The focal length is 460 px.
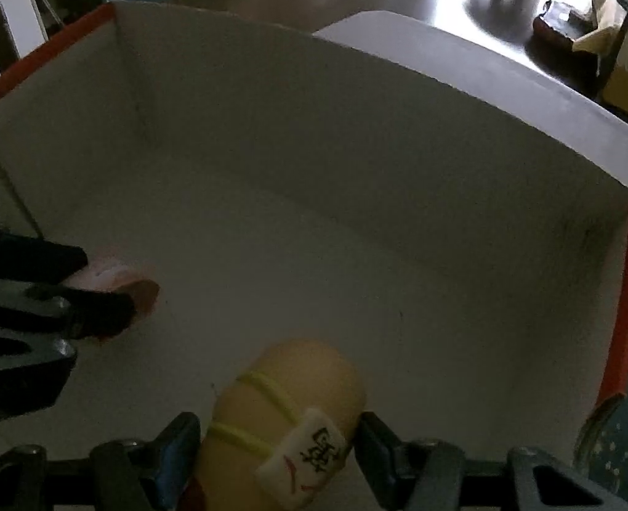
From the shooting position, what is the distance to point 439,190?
20.5 centimetres

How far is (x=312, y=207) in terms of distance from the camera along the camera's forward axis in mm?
260

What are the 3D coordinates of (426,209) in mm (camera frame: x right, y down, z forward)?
(55, -23, 217)

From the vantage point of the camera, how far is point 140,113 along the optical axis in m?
0.273

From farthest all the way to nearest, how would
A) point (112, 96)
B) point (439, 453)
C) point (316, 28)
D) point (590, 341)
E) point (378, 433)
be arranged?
point (316, 28) > point (112, 96) > point (590, 341) > point (378, 433) > point (439, 453)

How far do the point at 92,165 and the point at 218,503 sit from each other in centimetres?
22.5

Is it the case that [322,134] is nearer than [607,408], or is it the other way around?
[607,408]

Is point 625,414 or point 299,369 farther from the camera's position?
point 625,414

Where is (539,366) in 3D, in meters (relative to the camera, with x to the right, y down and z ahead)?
(0.101, 0.046, 0.182)

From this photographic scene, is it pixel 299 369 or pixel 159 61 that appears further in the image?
pixel 159 61

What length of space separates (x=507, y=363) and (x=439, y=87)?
13.7 centimetres

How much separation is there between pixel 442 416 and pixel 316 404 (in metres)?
0.111

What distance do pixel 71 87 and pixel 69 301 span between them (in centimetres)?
13.5

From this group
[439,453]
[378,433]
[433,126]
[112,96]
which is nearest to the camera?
[439,453]

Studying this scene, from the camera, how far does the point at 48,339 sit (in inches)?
4.44

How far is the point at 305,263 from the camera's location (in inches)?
9.51

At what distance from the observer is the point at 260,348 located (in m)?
0.214

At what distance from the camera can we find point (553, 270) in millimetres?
194

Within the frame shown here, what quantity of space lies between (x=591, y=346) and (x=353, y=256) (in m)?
0.138

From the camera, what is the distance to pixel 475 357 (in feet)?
0.710

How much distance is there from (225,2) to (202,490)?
2.279 meters

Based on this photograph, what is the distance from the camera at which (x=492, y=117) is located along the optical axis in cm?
16.4

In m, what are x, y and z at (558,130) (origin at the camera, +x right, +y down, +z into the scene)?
(0.205, -0.110, 0.336)
